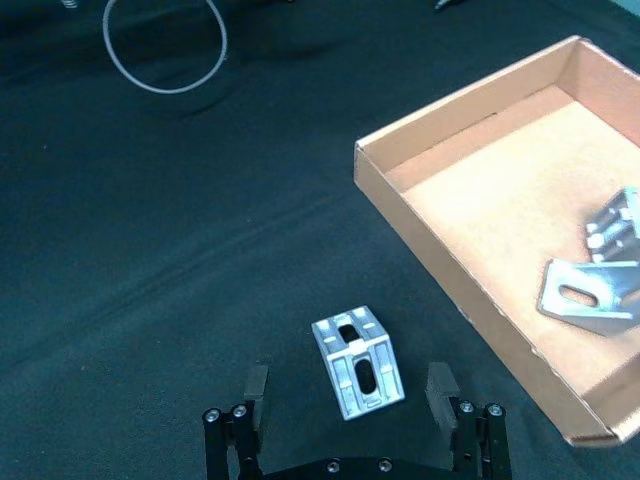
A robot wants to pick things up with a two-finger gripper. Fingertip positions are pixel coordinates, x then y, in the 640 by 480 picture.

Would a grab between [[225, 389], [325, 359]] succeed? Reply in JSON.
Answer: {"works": false, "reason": "finger_hits_object"}

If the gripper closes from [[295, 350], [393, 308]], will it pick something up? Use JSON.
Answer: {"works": true}

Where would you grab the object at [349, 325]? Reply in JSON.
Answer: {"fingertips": [[307, 375], [403, 341]]}

